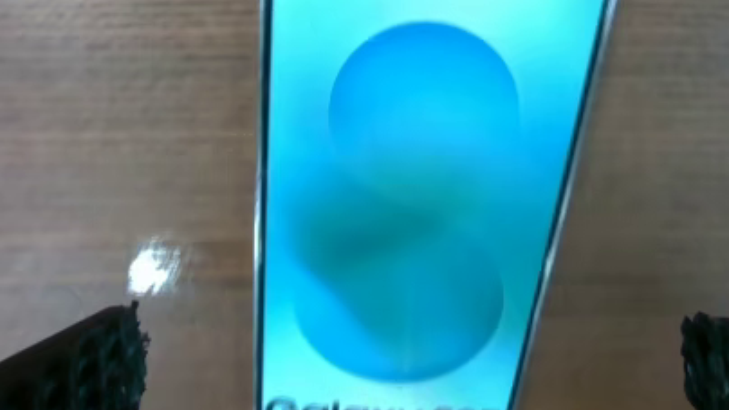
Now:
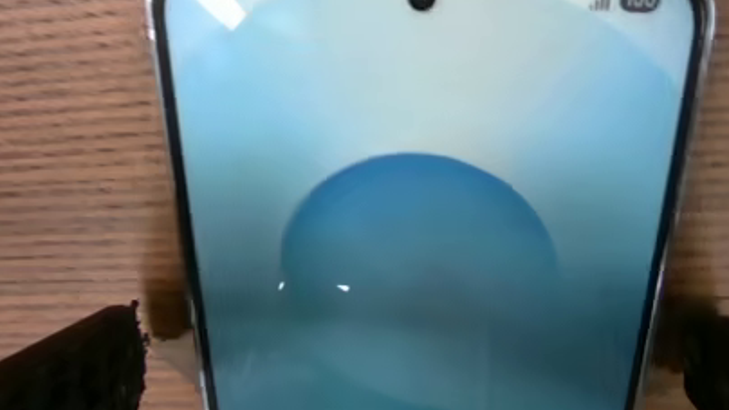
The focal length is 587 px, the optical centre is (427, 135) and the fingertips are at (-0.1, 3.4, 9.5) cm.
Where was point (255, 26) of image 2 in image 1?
out of view
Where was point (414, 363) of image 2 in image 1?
[409, 184]
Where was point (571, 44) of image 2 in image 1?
out of view
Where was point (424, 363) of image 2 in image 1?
[415, 185]
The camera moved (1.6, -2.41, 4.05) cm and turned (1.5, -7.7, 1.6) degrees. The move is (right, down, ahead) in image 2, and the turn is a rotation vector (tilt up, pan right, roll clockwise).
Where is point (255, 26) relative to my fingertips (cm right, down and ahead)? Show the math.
Match in image 1: out of view, so can't triangulate
Depth ≈ 8.1 cm
Right of the camera = (x − centre x) × depth ÷ focal length = (255 − 427) × 8.1 ÷ 587 = -2.4 cm
Down from the camera = (y − centre y) × depth ÷ focal length = (26 − 135) × 8.1 ÷ 587 = -1.5 cm
Offset = (right, down, depth) − fingertips = (-2.4, -1.5, 8.1) − (-0.1, 3.4, 9.5) = (-2.3, -4.9, -1.4) cm
Between the fingers? no
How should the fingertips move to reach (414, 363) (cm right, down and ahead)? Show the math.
Match in image 1: (409, 184)
Lens distortion: small
Corrected for the turn = (409, 184) rotated by (-1.5, 7.7, -1.6) degrees = (490, 199)
Parallax in y = 199 − 363 = -164 px
Pixels from centre = 199 − 135 = 64 px
Depth = (focal length × move down − pixels from centre × move ahead) ÷ parallax = (587 × (-2.41) − 64 × 4.05) ÷ (-164) = (-1414.67 − 259.2) ÷ (-164) = -1673.87 ÷ (-164) = 10.2 cm
Right of the camera = (x − centre x) × depth ÷ focal length = (414 − 427) × 10.2 ÷ 587 = -0.2 cm
Down from the camera = (y − centre y) × depth ÷ focal length = (363 − 135) × 10.2 ÷ 587 = 4.0 cm
Offset = (right, down, depth) − fingertips = (-0.2, 4.0, 10.2) − (-0.1, 3.4, 9.5) = (-0.1, 0.6, 0.7) cm
Between the fingers? yes
